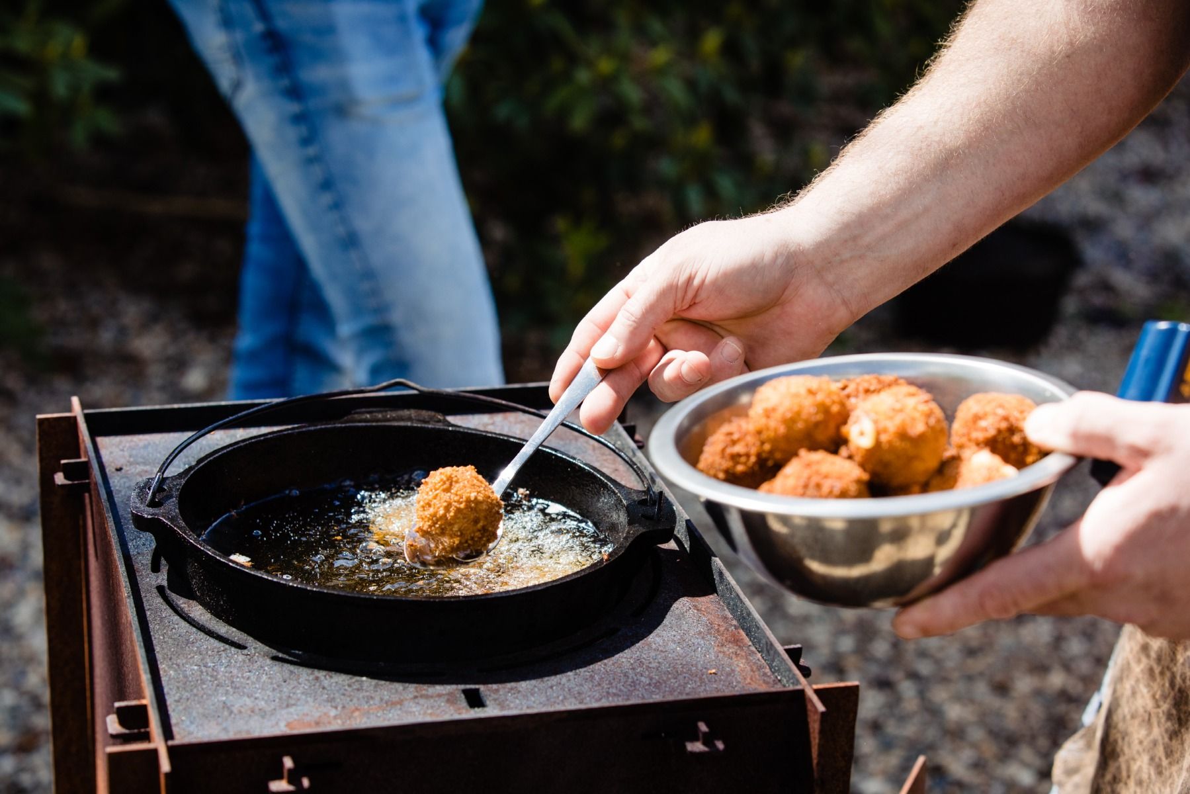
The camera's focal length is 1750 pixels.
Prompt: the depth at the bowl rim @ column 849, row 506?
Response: 84.4 centimeters

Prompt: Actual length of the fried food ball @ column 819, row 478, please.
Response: 5.6 centimeters

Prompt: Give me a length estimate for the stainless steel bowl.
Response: 19.4 centimeters

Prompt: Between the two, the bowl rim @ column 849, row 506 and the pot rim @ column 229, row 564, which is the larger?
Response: the pot rim

